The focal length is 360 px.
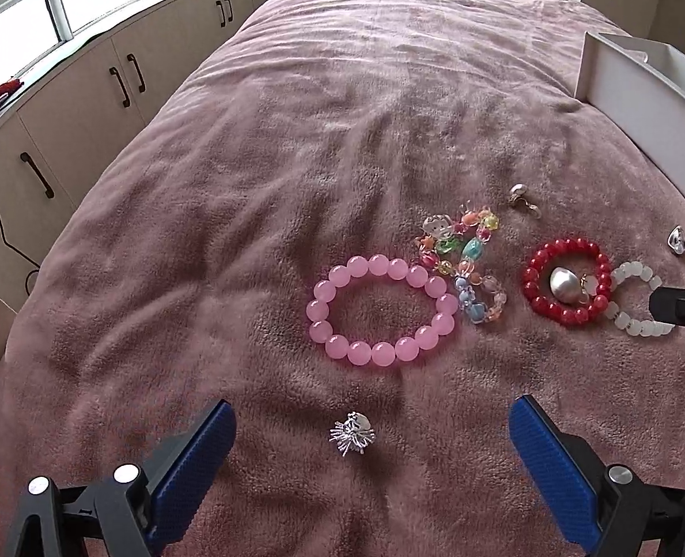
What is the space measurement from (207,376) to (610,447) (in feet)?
0.71

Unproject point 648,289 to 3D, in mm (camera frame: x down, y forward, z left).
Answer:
(3, 178, -211)

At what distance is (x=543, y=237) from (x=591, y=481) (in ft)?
0.61

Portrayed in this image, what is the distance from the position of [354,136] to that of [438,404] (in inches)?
7.99

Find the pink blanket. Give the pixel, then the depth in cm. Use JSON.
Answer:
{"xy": [366, 125], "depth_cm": 26.6}

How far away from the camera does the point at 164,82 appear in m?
0.88

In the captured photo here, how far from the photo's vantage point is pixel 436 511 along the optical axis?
130 millimetres

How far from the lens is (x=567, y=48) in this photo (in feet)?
1.30

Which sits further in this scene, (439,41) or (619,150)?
(439,41)

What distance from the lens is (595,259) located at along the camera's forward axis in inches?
7.66

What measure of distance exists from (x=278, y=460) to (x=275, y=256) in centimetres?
11.2

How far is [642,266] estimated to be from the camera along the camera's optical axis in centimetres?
18.7

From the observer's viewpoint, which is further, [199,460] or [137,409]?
[137,409]

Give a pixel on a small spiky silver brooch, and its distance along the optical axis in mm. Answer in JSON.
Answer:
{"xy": [352, 433], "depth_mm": 152}

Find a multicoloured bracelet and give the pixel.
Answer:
(466, 258)

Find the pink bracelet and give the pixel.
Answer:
(381, 309)

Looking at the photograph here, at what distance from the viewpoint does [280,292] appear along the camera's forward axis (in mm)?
192

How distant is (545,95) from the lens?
30.2 centimetres

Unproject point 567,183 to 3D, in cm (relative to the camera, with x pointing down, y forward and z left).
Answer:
(-7.8, 23.1, -17.5)

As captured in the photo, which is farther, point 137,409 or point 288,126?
point 288,126

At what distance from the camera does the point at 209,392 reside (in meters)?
0.16
